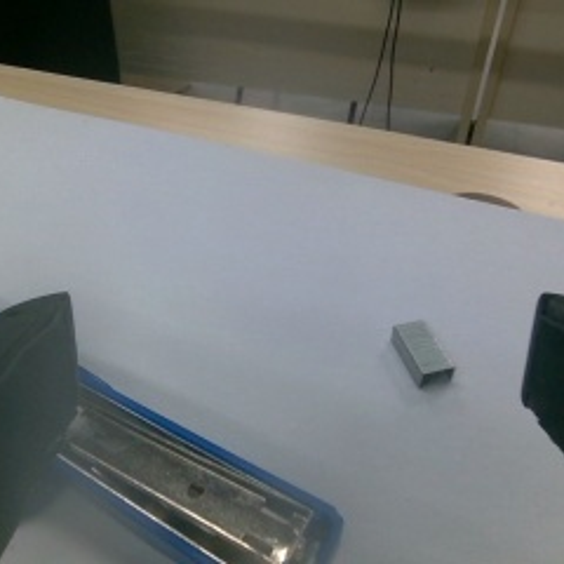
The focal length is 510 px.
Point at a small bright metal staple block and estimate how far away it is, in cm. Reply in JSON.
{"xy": [424, 358], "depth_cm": 17.9}
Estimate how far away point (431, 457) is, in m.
0.158
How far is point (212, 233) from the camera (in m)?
0.251
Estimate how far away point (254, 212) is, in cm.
26.3
